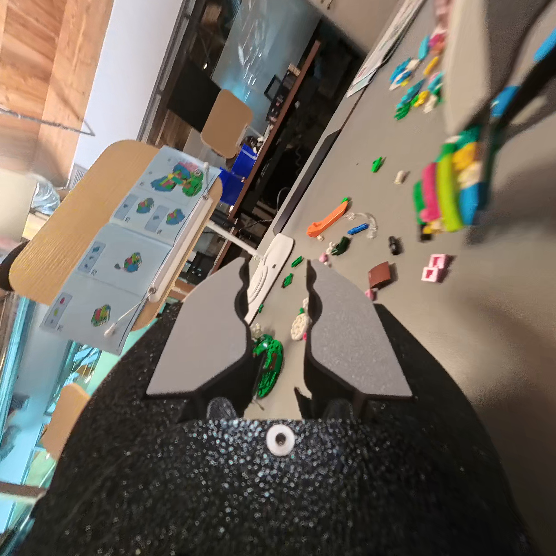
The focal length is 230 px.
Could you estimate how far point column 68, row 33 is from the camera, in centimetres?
Point column 68, row 33 has a depth from the camera of 273.1 cm.

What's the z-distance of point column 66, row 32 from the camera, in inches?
Looking through the camera, point column 66, row 32 is about 107.2 in away.

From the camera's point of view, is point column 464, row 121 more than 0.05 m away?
Yes

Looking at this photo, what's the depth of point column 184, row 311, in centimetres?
Point column 184, row 311 lies at roughly 8.9 cm from the camera.

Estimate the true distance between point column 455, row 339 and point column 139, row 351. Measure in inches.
Taking depth into account, point column 455, row 339 and point column 139, row 351 are 5.1 in apart.

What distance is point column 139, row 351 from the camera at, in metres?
The estimated depth of point column 139, row 351 from the camera is 0.073 m.

